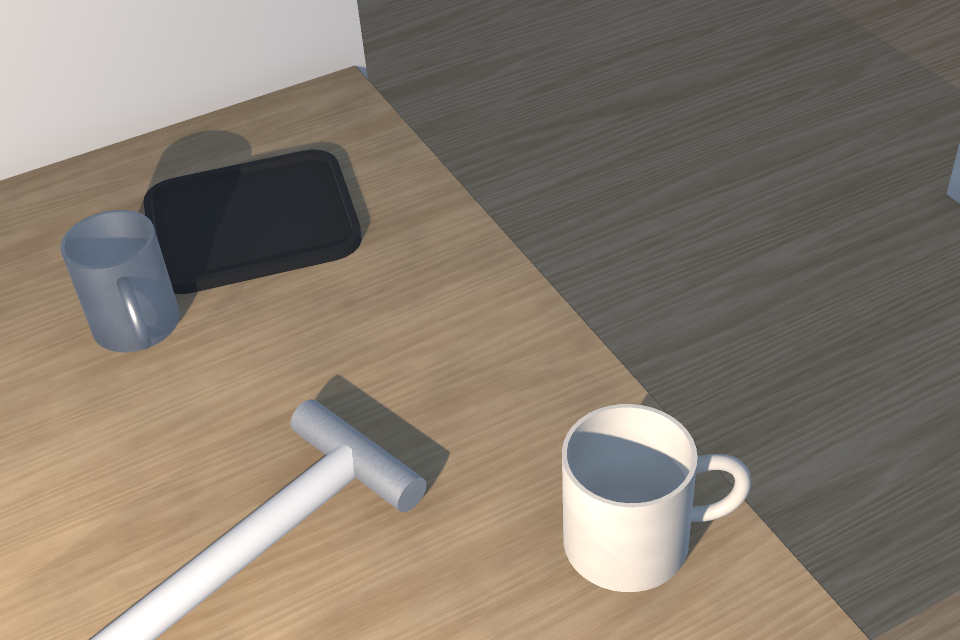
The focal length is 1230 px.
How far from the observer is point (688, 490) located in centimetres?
72.9

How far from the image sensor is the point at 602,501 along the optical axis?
0.716 metres

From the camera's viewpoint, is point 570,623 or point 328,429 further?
point 328,429

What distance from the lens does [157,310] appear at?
0.945 meters

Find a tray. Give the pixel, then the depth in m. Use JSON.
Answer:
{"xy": [253, 220], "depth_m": 1.062}

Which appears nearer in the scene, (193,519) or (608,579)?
(608,579)

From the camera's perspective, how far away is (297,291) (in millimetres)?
996

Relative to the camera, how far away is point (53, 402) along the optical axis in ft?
3.020

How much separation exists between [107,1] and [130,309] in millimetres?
339

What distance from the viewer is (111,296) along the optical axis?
91.5 cm

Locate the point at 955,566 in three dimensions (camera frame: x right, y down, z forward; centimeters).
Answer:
(67.6, 35.0, 174.4)

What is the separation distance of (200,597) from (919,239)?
181.5 centimetres

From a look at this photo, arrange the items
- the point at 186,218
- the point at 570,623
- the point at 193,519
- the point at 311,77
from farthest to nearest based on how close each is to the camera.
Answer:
1. the point at 311,77
2. the point at 186,218
3. the point at 193,519
4. the point at 570,623

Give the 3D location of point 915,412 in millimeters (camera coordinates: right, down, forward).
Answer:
(695, 148, 1957)

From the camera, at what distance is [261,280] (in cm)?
100.9

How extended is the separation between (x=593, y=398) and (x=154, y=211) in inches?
17.36

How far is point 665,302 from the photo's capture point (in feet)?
7.138

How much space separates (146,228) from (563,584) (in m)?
0.424
